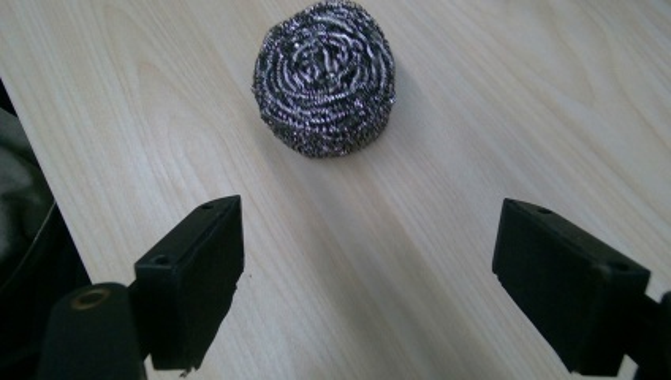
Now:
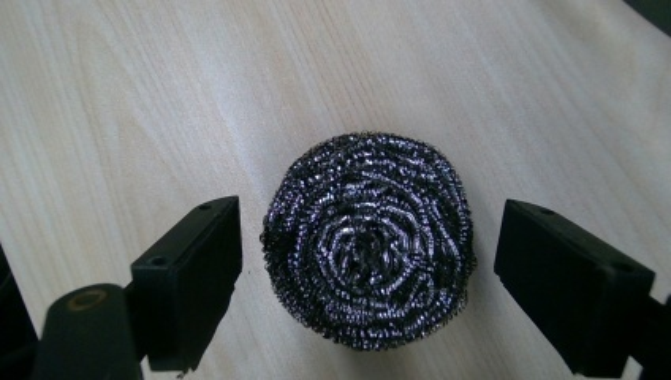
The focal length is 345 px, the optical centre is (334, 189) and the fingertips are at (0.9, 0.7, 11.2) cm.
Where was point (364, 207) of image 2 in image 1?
[317, 36]
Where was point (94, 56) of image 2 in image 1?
[118, 25]
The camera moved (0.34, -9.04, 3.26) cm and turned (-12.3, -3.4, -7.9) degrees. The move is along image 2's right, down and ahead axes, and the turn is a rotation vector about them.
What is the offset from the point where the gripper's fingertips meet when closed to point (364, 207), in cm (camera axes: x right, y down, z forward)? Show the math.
Same point in image 1: (317, 36)
Lens distortion: small
Corrected for the turn = (317, 36) rotated by (12.3, 3.4, 7.9) degrees = (366, -63)
Disparity in y = -63 − 207 = -270 px
Pixels from centre = -63 − 189 = -252 px
Depth = (focal length × move down − pixels from centre × move ahead) / disparity = (345 × (-9.04) − (-252) × 3.26) / (-270) = (-3118.8 − (-821.52)) / (-270) = -2297.28 / (-270) = 8.5 cm
Right of the camera = (x − centre x) × depth / focal length = (364 − 334) × 8.5 / 345 = 0.7 cm
Down from the camera = (y − centre y) × depth / focal length = (207 − 189) × 8.5 / 345 = 0.4 cm
From the fingertips = (right, down, depth) − fingertips = (0.7, 0.4, 8.5) − (0.9, 0.7, 11.2) = (-0.2, -0.3, -2.7) cm
Between the fingers? maybe
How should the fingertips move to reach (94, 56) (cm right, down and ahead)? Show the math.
Same point in image 1: (118, 25)
Lens distortion: small
Corrected for the turn = (118, 25) rotated by (12.3, 3.4, 7.9) degrees = (149, -101)
Disparity in y = -101 − 56 = -157 px
Pixels from centre = -101 − 189 = -290 px
Depth = (focal length × move down − pixels from centre × move ahead) / disparity = (345 × (-9.04) − (-290) × 3.26) / (-157) = (-3118.8 − (-945.4)) / (-157) = -2173.4 / (-157) = 13.8 cm
Right of the camera = (x − centre x) × depth / focal length = (94 − 334) × 13.8 / 345 = -9.6 cm
Down from the camera = (y − centre y) × depth / focal length = (56 − 189) × 13.8 / 345 = -5.3 cm
From the fingertips = (right, down, depth) − fingertips = (-9.6, -5.3, 13.8) − (0.9, 0.7, 11.2) = (-10.5, -6.0, 2.6) cm
Between the fingers? no
